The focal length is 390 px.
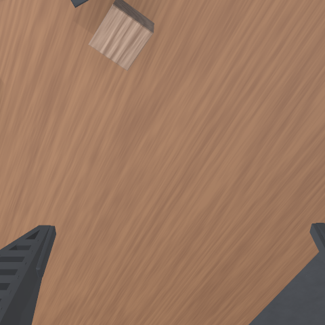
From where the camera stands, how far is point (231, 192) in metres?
0.401

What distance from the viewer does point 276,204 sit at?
409 mm

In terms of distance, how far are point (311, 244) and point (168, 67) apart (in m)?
0.259

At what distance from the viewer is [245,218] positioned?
41.9 cm

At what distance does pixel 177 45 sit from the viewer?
322 millimetres

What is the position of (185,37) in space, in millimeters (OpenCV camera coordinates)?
(19, -102, 319)

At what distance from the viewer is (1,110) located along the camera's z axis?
352 mm

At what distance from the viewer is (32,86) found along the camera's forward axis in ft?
1.118

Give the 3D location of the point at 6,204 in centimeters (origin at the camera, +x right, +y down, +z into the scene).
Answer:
(-16.4, 4.5, 40.9)

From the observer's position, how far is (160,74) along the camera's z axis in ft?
1.100

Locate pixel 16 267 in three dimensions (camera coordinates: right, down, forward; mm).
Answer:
(-49, 35, 129)

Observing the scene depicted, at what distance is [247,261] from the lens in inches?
17.77

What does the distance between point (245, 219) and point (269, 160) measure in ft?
0.247

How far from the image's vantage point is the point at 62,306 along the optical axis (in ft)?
1.620
